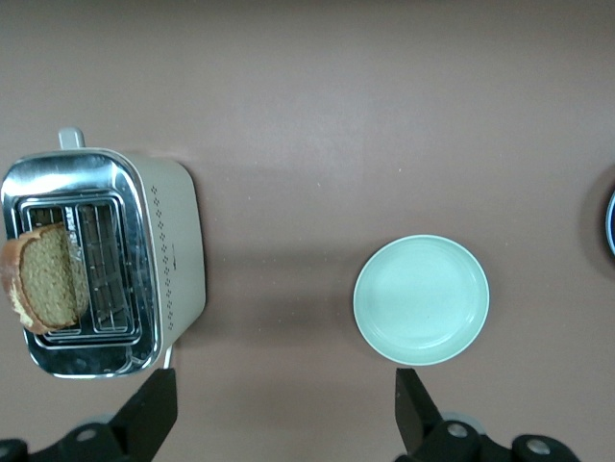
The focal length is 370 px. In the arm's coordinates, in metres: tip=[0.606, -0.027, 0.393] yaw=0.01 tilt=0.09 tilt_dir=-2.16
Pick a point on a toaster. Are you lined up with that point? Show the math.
Toaster: at (127, 209)
Where the gripper would land: (316, 233)
Error right in the image ≈ -0.186 m
Error up in the image ≈ 0.058 m
Image right, in the arm's axes = (cos(yaw), sin(yaw)) = (cos(0.01), sin(0.01)) = (1.000, 0.010)
Image up, in the arm's axes = (-sin(yaw), cos(yaw)) = (-0.010, 1.000)
Move = error right × image right + error up × image up = -0.186 × (1.000, 0.010) + 0.058 × (-0.010, 1.000) = (-0.187, 0.056) m
Goal = tip + move = (0.606, -0.027) + (-0.187, 0.056) = (0.419, 0.029) m
Distance to move = √((-0.187)² + 0.056²) = 0.195 m
Lined up (within 0.02 m)? 0.195 ≥ 0.02, so no
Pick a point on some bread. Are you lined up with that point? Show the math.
Bread: at (43, 278)
Where the gripper would land: (316, 233)
Error right in the image ≈ -0.265 m
Error up in the image ≈ -0.007 m
Image right, in the arm's axes = (cos(yaw), sin(yaw)) = (cos(0.01), sin(0.01)) = (1.000, 0.010)
Image up, in the arm's axes = (-sin(yaw), cos(yaw)) = (-0.010, 1.000)
Move = error right × image right + error up × image up = -0.265 × (1.000, 0.010) + (-0.007) × (-0.010, 1.000) = (-0.265, -0.010) m
Goal = tip + move = (0.606, -0.027) + (-0.265, -0.010) = (0.341, -0.037) m
Distance to move = √((-0.265)² + (-0.010)²) = 0.265 m
Lined up (within 0.02 m)? 0.265 ≥ 0.02, so no
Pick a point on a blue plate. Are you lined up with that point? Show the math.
Blue plate: at (421, 289)
Where the gripper would land: (316, 233)
Error right in the image ≈ 0.156 m
Error up in the image ≈ -0.087 m
Image right, in the arm's axes = (cos(yaw), sin(yaw)) = (cos(0.01), sin(0.01)) = (1.000, 0.010)
Image up, in the arm's axes = (-sin(yaw), cos(yaw)) = (-0.010, 1.000)
Move = error right × image right + error up × image up = 0.156 × (1.000, 0.010) + (-0.087) × (-0.010, 1.000) = (0.157, -0.085) m
Goal = tip + move = (0.606, -0.027) + (0.157, -0.085) = (0.763, -0.112) m
Distance to move = √(0.157² + (-0.085)²) = 0.179 m
Lined up (within 0.02 m)? 0.179 ≥ 0.02, so no
